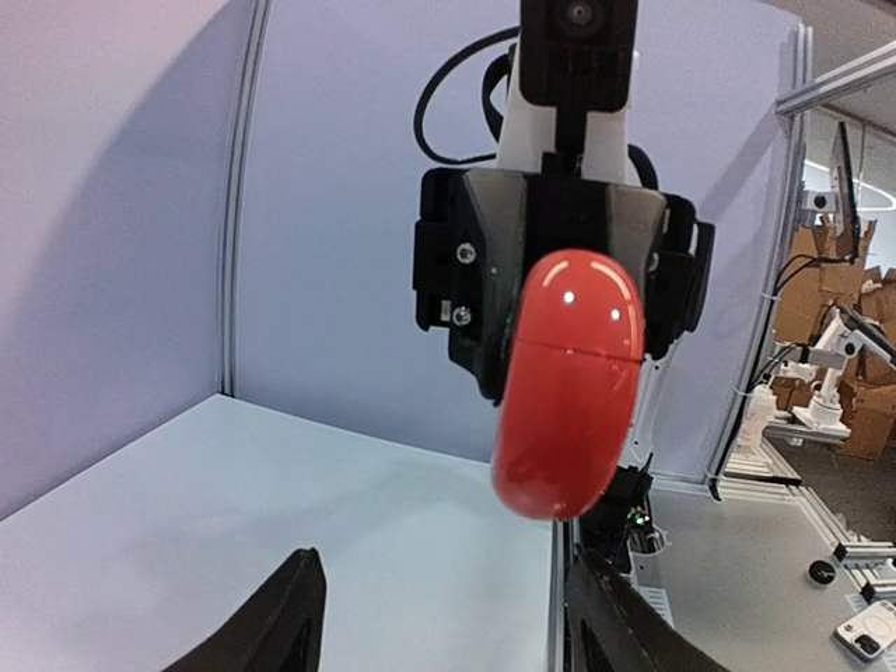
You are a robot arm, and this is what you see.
Q1. up or down in the cam view to aim at the red case seen at (567, 384)
A1. up

Q2. The red case seen at (567, 384) is to the right of the end effector, true?
A2. yes

Q3. depth from camera for the red case seen at (567, 384)
A3. 6.7 cm

